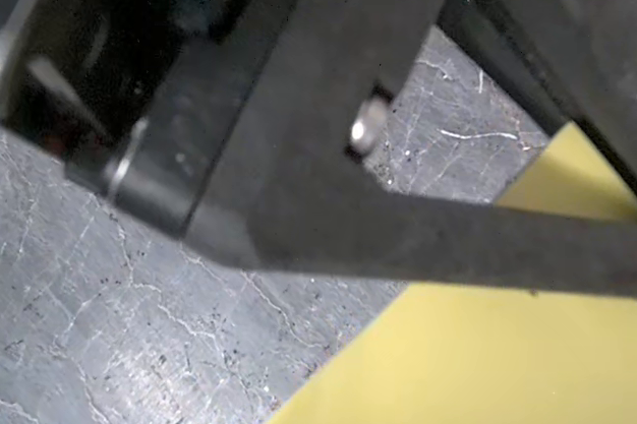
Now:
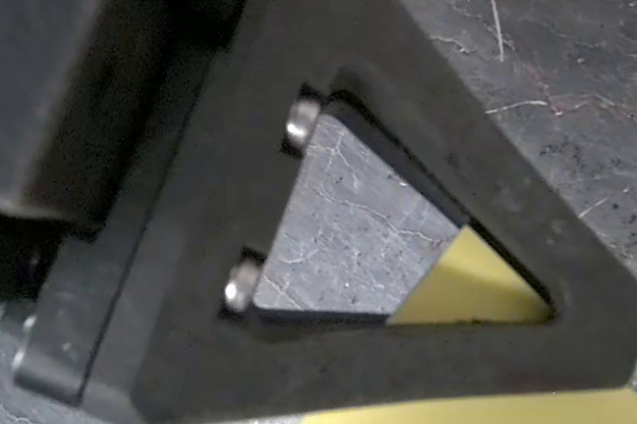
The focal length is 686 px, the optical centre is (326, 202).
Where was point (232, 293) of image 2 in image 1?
moved
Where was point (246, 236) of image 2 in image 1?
moved
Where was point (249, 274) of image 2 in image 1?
moved
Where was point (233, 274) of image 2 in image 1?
moved
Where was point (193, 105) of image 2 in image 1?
moved
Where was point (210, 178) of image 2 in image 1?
moved
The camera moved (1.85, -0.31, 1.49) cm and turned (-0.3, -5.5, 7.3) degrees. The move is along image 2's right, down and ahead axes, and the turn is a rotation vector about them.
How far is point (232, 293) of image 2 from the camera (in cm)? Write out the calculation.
In image 1: it moved, so can't triangulate
Depth ≈ 9.1 cm
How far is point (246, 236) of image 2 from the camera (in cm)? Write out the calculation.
In image 1: it moved, so can't triangulate
Depth ≈ 8.9 cm
